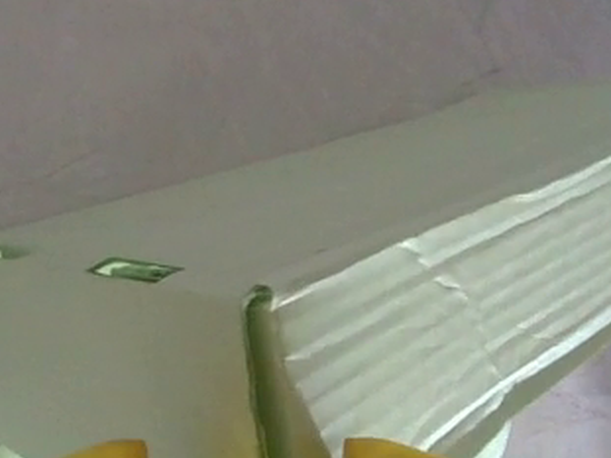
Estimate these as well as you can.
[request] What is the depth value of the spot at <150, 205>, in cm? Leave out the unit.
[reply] 16.4
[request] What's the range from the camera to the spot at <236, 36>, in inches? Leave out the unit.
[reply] 8.0
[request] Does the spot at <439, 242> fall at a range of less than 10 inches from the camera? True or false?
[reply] True
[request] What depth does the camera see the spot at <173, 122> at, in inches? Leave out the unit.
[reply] 7.5
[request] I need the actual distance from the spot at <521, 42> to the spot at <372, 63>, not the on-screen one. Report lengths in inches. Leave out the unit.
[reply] 3.3
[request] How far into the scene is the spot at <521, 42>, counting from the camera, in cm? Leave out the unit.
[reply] 29.6
